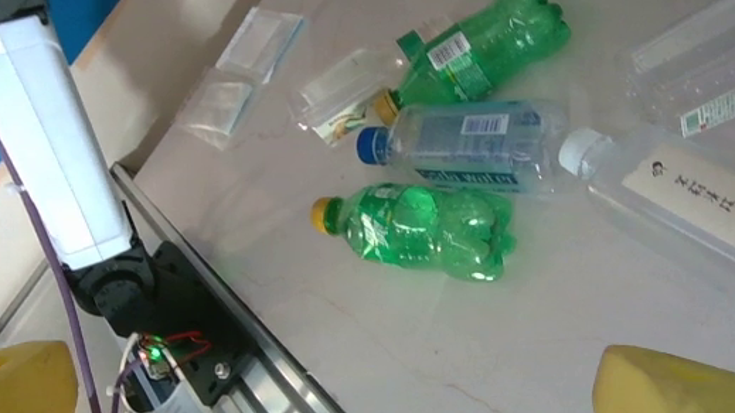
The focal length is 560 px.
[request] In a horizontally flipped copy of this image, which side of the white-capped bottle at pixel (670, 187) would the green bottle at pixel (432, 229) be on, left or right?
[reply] right
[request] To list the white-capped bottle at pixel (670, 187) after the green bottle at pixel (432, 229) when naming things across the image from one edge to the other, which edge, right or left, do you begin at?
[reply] left
